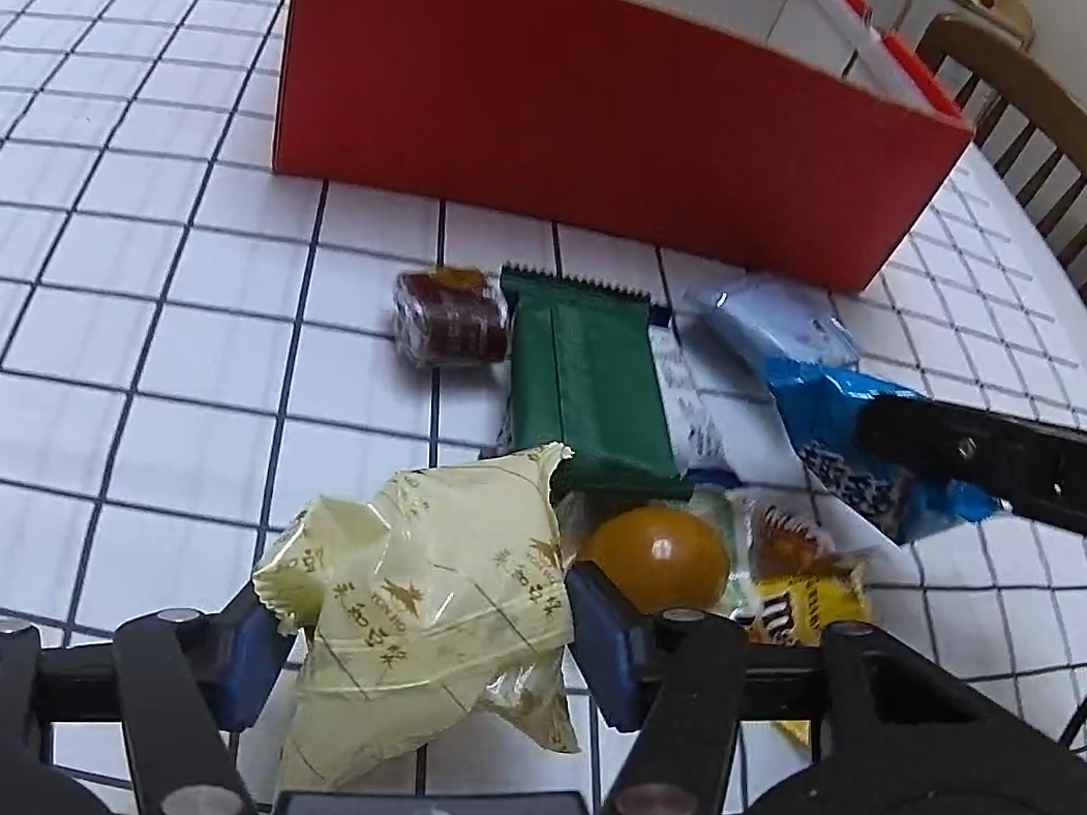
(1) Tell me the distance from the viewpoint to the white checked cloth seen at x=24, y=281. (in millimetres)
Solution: roughly 240mm
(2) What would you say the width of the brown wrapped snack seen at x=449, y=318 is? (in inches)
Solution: roughly 1.4in
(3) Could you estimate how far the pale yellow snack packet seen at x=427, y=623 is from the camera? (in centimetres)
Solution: roughly 12.8cm
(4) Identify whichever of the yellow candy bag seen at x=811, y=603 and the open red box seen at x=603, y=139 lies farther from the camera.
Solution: the open red box
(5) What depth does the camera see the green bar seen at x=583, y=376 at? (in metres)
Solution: roughly 0.227m
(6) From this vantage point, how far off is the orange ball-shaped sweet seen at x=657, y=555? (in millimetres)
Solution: roughly 194mm
